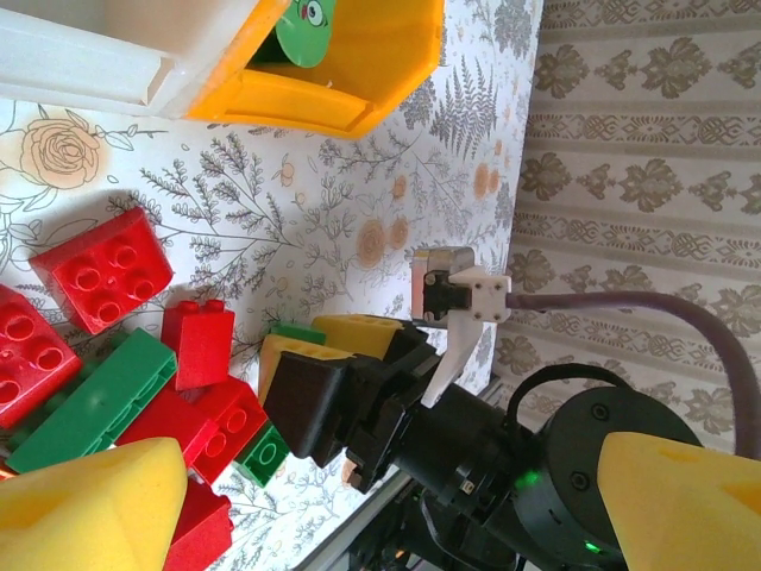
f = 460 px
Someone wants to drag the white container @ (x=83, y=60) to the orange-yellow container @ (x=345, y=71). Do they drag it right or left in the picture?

Right.

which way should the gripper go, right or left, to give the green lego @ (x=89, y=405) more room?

Right.

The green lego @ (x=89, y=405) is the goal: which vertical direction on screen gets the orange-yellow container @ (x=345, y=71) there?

Down.

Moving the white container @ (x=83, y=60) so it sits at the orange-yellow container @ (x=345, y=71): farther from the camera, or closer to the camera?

Farther.

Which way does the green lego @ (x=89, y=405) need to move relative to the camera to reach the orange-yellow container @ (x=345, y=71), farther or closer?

Farther.

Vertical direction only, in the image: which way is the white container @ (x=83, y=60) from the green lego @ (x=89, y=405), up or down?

Up.

